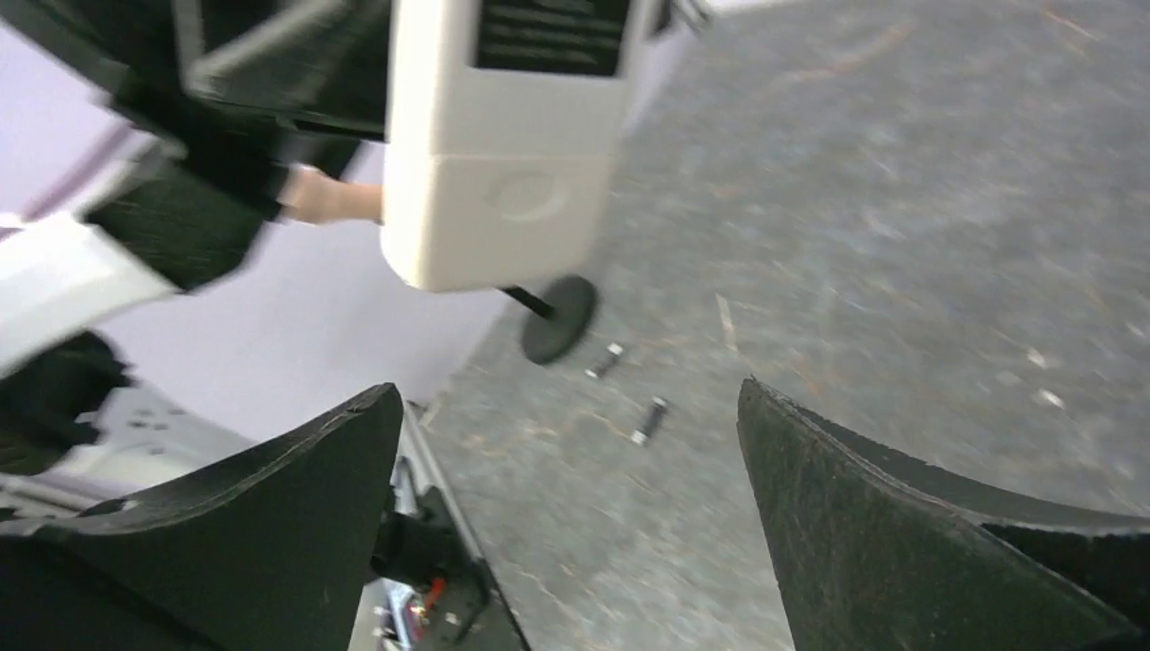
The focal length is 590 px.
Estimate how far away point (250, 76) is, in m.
0.13
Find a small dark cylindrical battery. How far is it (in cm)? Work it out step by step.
Pixel: (644, 433)
Opposite edges: (637, 444), (663, 399)
Span in pixels = √((663 - 637)² + (444 - 399)²) = 52 px
True span ≈ 4.4 cm
Depth = focal length · true span / span in pixels = 590 · 4.4 / 52 = 49.9 cm
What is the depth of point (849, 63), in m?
0.56
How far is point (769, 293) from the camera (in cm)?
48.6
